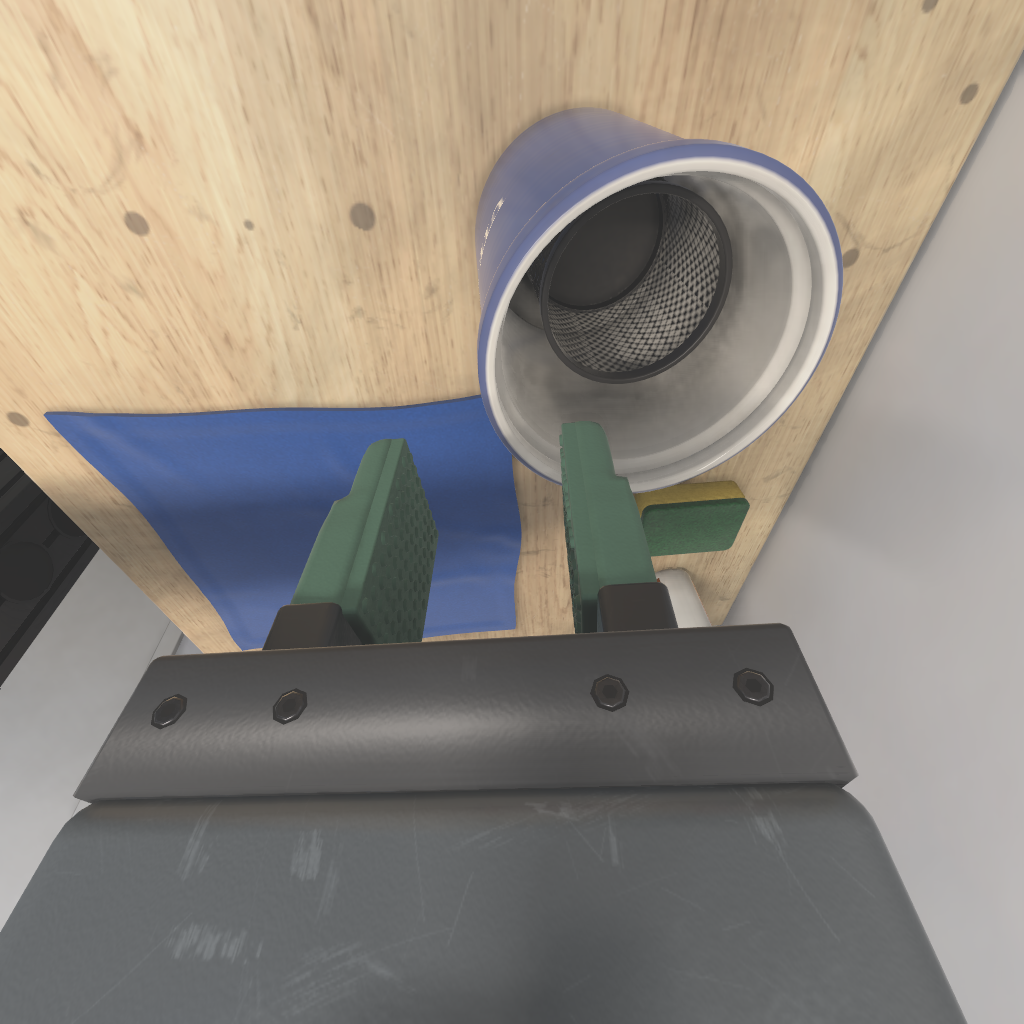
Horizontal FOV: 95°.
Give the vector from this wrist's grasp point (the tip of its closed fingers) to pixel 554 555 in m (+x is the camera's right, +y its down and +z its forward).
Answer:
(0.049, 0.053, 0.356)

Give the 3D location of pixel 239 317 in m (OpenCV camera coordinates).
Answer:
(-0.172, -0.123, 0.296)

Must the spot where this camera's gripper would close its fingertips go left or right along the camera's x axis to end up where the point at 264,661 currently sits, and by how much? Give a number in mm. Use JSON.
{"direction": "left", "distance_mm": 31}

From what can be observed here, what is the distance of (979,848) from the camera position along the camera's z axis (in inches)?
11.72

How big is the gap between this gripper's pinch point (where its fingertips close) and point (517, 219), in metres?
0.100

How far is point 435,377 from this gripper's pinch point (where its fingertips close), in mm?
229

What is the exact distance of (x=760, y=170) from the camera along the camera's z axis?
4.99 inches

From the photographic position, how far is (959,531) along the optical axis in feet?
0.966

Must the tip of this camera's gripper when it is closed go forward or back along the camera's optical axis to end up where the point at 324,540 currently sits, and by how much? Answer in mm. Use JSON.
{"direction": "back", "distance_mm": 36}

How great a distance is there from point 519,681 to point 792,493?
1.571ft

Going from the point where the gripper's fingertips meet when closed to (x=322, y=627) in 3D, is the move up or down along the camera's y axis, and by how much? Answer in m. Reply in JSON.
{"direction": "down", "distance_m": 0.027}

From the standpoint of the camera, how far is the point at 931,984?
0.040m

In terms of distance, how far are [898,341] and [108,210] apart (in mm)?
494

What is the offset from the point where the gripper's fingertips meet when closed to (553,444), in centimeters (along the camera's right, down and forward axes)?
(2.3, -2.2, 7.5)

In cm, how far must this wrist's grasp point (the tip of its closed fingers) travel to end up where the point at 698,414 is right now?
12.8

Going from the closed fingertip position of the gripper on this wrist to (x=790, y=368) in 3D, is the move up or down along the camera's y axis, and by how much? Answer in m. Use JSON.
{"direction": "up", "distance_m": 0.047}

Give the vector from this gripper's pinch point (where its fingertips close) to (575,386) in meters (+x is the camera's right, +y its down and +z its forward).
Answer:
(0.040, -0.062, 0.128)

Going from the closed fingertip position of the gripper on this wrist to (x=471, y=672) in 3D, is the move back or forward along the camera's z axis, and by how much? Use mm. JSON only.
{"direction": "back", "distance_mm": 67}

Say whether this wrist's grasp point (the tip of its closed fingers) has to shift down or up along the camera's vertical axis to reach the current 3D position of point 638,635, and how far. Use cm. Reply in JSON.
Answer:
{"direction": "down", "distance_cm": 2.5}
